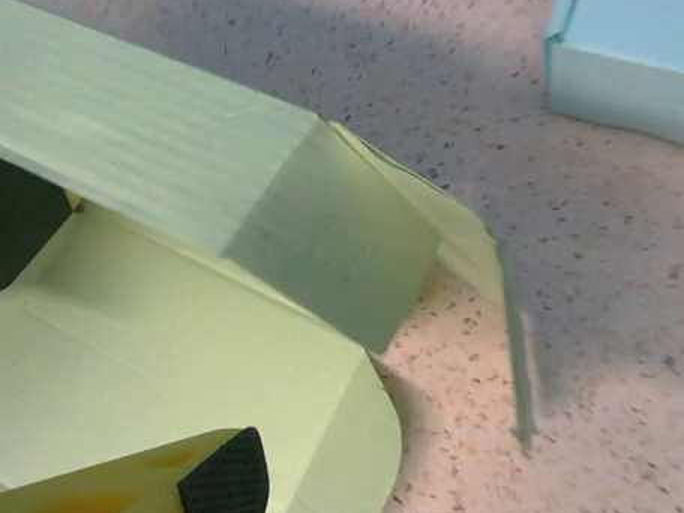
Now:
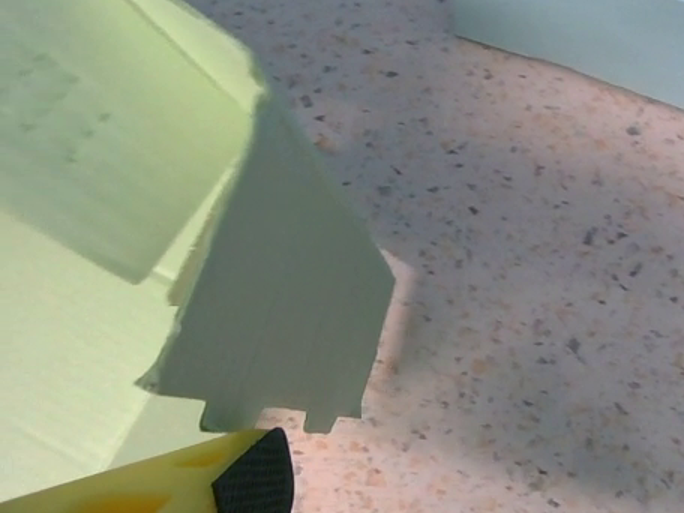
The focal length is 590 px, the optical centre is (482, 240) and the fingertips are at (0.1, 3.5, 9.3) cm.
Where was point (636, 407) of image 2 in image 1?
out of view
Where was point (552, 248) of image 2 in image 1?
[645, 283]
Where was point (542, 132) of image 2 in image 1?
[628, 188]
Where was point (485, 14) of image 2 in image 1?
[578, 99]
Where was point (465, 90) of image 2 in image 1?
[562, 157]
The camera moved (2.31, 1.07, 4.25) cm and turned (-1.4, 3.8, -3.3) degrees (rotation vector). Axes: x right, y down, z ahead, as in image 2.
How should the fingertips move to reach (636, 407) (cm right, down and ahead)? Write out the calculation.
Match in image 1: out of view, so can't triangulate
Depth ≈ 15.9 cm
Right of the camera = (x - centre x) * depth / focal length = (636 - 482) * 15.9 / 590 = 4.2 cm
Down from the camera = (y - centre y) * depth / focal length = (407 - 240) * 15.9 / 590 = 4.5 cm
Offset = (right, down, depth) - fingertips = (4.2, 4.5, 15.9) - (0.1, 3.5, 9.3) = (4.1, 1.0, 6.6) cm
Would the fingertips close on that exact spot? no
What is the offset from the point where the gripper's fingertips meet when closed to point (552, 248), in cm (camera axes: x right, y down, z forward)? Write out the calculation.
Match in image 1: (645, 283)
Lens distortion: small
Corrected for the turn = (645, 283) rotated by (1.4, -3.8, 3.3) degrees = (601, 276)
Shift in x = 601 - 552 = 49 px
Pixels from centre = 601 - 482 = 119 px
Depth = (focal length * move right - pixels from centre * move ahead) / shift = (590 * 2.31 - 119 * 4.25) / 49 = (1362.9 - 505.75) / 49 = 857.15 / 49 = 17.5 cm
Right of the camera = (x - centre x) * depth / focal length = (552 - 482) * 17.5 / 590 = 2.1 cm
Down from the camera = (y - centre y) * depth / focal length = (248 - 240) * 17.5 / 590 = 0.2 cm
Offset = (right, down, depth) - fingertips = (2.1, 0.2, 17.5) - (0.1, 3.5, 9.3) = (2.0, -3.3, 8.2) cm
Would the fingertips close on that exact spot? no
